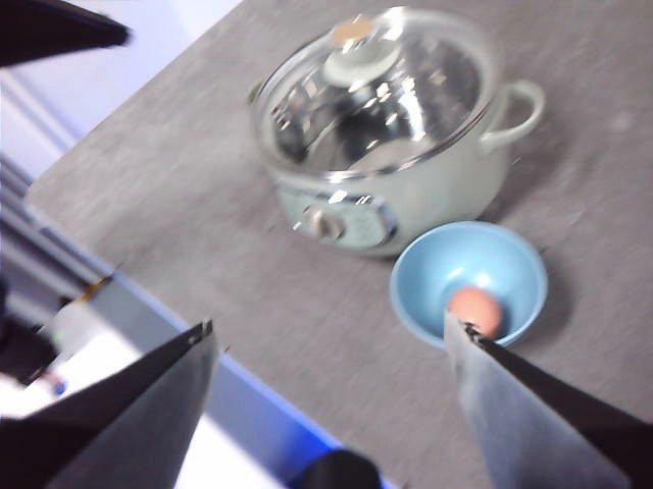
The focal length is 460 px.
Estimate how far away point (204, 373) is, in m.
0.118
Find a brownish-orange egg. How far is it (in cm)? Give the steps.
Pixel: (476, 311)
Opposite edges: (454, 294), (501, 322)
Apparent size = √((501 − 454)² + (322 − 294)²) = 55 px
Actual size ≈ 4.4 cm
Depth = focal length × actual size / apparent size = 460 × 4.4 / 55 = 36.8 cm
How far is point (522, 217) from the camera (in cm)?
46.0
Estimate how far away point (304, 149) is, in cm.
49.5
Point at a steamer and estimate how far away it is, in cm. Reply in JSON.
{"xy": [393, 133], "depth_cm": 53.6}
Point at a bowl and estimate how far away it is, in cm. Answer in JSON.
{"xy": [468, 279], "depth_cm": 42.4}
